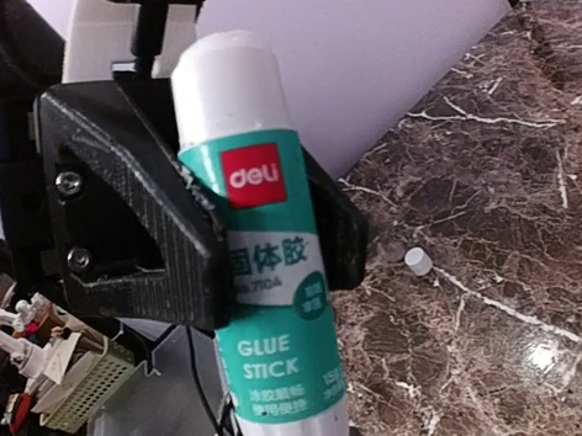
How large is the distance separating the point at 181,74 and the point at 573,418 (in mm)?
337

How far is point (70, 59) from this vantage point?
121 millimetres

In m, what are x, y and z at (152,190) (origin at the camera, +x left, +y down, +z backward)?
(0.023, -0.005, -0.069)

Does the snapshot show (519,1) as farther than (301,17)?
Yes

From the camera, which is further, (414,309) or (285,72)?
(285,72)

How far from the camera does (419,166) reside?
1.866 ft

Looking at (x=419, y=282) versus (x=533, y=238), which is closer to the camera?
(x=533, y=238)

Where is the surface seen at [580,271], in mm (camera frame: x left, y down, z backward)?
(-257, 46, -313)

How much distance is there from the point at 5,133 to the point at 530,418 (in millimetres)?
366

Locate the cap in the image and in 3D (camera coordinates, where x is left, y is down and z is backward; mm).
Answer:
(416, 261), at (-134, 46, -438)

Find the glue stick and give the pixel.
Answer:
(270, 291)

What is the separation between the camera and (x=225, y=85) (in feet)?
0.226

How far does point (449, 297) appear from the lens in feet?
1.319

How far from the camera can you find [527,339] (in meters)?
0.314

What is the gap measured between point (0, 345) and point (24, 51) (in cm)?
126.2

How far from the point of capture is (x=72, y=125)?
0.087m

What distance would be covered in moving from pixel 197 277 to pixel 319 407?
1.31 inches

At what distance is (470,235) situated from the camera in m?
0.432

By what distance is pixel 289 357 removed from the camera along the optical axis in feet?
0.231
